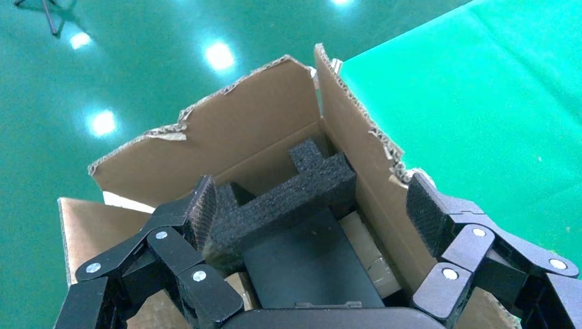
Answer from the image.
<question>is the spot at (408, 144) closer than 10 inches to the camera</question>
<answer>no</answer>
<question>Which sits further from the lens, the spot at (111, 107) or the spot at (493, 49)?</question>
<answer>The spot at (111, 107) is the more distant one.</answer>
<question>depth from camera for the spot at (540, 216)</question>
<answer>The spot at (540, 216) sits about 15.5 inches away.</answer>
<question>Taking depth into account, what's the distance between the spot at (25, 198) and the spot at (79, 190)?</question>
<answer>Close to 4.1 inches.</answer>
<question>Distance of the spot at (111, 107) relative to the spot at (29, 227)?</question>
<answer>I get 9.8 inches.</answer>
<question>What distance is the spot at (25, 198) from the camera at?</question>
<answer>The depth is 20.7 inches.</answer>
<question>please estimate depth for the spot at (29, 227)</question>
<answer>It's 20.0 inches away.</answer>
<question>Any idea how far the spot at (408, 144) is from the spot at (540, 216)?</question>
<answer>7.6 inches or so.</answer>
